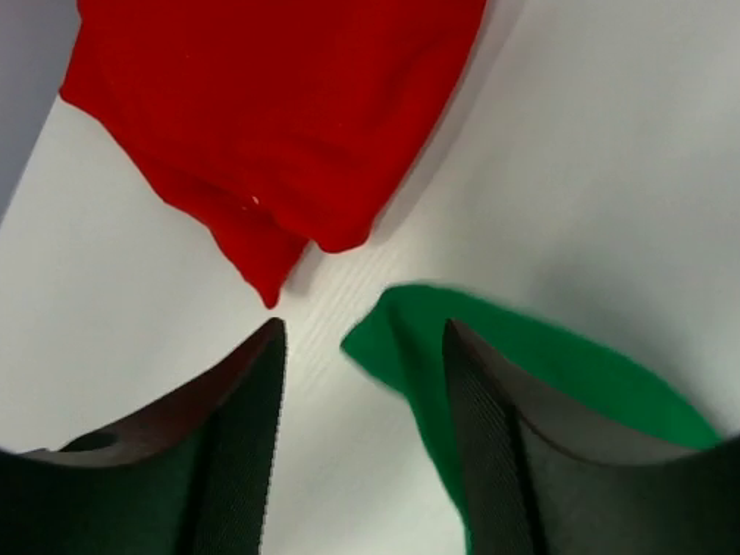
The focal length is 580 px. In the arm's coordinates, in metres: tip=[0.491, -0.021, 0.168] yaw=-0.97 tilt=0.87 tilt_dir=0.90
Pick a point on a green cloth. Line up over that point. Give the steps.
Green cloth: at (649, 410)
Where the gripper would land: (467, 285)
Error right in the image ≈ 0.083 m
Error up in the image ≈ -0.047 m
Image right, in the arm's axes = (cos(yaw), sin(yaw)) = (cos(-0.97), sin(-0.97)) = (0.565, -0.825)
Image up, in the arm's axes = (-sin(yaw), cos(yaw)) = (0.825, 0.565)
Move = error right · image right + error up · image up = 0.083 · (0.565, -0.825) + (-0.047) · (0.825, 0.565) = (0.008, -0.095) m
Target = tip + move = (0.491, -0.021) + (0.008, -0.095) = (0.499, -0.116) m
Length of the move = √(0.008² + (-0.095)²) = 0.095 m
Already lined up (within 0.02 m)? 0.095 ≥ 0.02, so no
